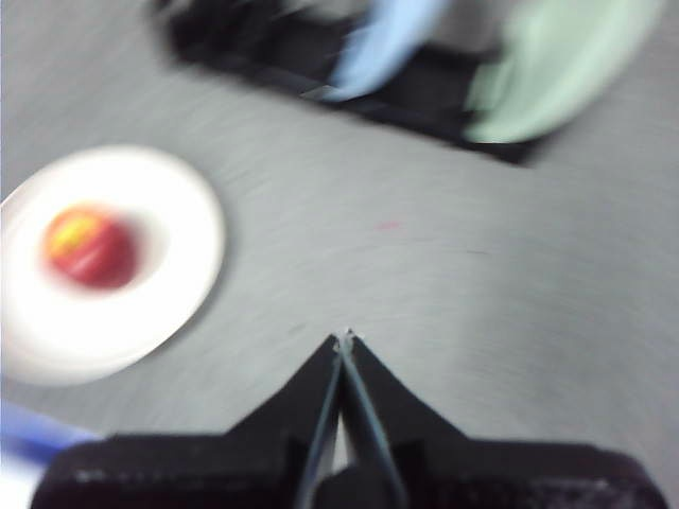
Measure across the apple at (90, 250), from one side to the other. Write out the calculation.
Actual size ≈ 5.6 cm
Edge pixels: (76, 280), (109, 213)
Apparent size = sqrt((109 - 76)^2 + (280 - 213)^2) = 75 px
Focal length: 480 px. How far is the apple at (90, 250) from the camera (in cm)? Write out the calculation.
Distance = focal length * actual size / apparent size = 480 * 5.6 / 75 = 35.8 cm
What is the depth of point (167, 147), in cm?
47.8
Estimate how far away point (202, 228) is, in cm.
43.1
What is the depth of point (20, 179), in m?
0.452
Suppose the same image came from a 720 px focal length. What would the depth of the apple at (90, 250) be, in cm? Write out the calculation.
Distance = focal length * actual size / apparent size = 720 * 5.6 / 75 = 53.8 cm
